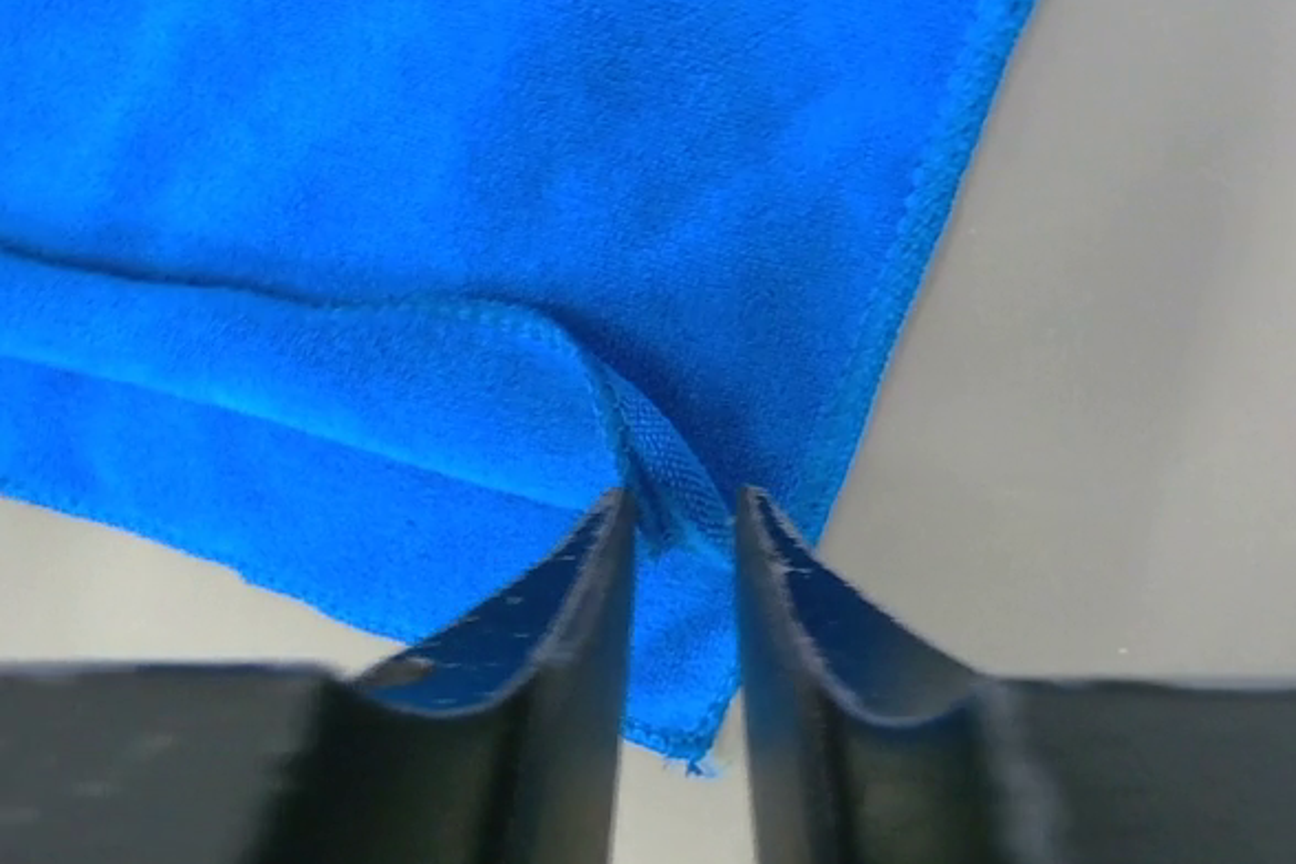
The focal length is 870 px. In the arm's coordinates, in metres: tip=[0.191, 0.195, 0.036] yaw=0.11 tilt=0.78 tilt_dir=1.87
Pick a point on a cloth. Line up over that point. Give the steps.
Cloth: at (508, 139)
Spot straight below the gripper: (694, 492)
Error right in the image ≈ -0.039 m
Error up in the image ≈ 0.066 m
Image right, in the arm's axes = (cos(yaw), sin(yaw)) = (cos(0.11), sin(0.11)) = (0.994, 0.110)
Image up, in the arm's axes = (-sin(yaw), cos(yaw)) = (-0.110, 0.994)
Move = error right · image right + error up · image up = -0.039 · (0.994, 0.110) + 0.066 · (-0.110, 0.994) = (-0.046, 0.061) m
New position = tip + move = (0.191, 0.195) + (-0.046, 0.061) = (0.145, 0.256) m
Length of the move = √((-0.046)² + 0.061²) = 0.076 m
Lined up before the move (within 0.02 m)? 0.076 ≥ 0.02, so no
